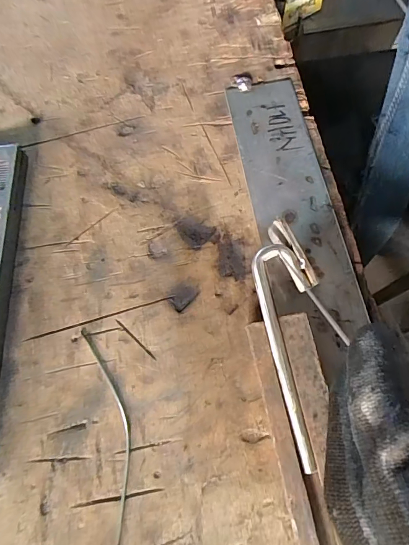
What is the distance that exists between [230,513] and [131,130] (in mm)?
216

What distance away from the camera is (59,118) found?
23.9cm

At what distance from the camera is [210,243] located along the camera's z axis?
20.7 cm

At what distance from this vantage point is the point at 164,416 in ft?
0.59

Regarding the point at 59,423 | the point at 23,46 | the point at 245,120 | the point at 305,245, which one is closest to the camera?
the point at 59,423

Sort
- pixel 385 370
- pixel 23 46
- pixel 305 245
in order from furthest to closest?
pixel 23 46 > pixel 305 245 > pixel 385 370

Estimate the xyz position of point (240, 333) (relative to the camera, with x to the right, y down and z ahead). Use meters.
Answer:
(0.019, 0.031, 0.191)

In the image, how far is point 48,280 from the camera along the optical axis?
20.5cm

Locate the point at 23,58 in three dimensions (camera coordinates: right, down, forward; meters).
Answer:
(-0.127, -0.151, 0.257)

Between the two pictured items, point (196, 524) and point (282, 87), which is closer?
point (196, 524)

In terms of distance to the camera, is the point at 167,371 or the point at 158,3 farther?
the point at 158,3

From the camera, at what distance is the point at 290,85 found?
0.24 meters

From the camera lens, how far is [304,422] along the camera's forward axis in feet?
0.52

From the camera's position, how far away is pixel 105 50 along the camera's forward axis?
0.839 ft

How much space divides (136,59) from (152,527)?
0.28 meters

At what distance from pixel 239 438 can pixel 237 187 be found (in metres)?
0.13

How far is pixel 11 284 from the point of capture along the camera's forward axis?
20.1cm

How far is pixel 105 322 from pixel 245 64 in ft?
0.64

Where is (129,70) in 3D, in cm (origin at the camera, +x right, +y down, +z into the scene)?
(-5.2, -14.0, 25.0)

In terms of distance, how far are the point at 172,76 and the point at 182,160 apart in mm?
68

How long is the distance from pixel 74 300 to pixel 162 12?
22.1 centimetres

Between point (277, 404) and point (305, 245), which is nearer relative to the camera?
point (277, 404)

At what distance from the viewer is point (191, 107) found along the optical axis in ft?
0.78
